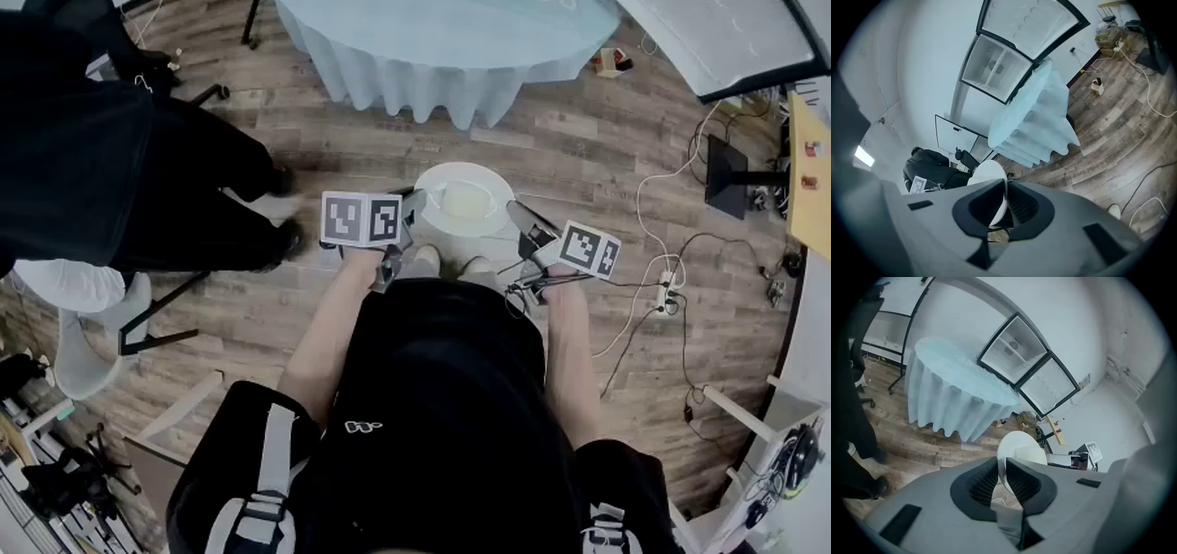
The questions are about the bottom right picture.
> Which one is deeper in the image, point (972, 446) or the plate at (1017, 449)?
point (972, 446)
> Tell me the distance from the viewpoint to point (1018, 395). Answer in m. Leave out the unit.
0.689
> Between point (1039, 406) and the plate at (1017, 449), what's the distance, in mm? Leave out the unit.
705
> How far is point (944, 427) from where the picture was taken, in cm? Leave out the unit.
43.2
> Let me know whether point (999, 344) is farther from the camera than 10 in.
Yes
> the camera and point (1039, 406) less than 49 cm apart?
No
